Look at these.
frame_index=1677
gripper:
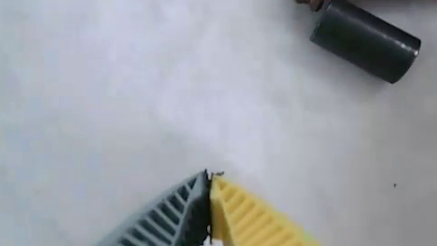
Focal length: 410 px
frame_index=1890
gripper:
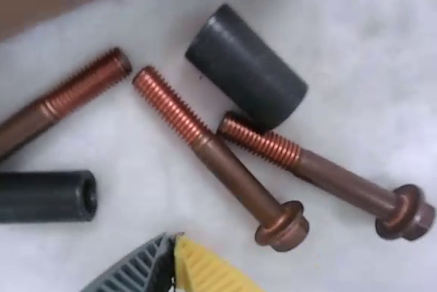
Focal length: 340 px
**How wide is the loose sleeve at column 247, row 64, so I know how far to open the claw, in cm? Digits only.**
1.9

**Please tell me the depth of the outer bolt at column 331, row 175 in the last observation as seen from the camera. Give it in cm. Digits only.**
11.8

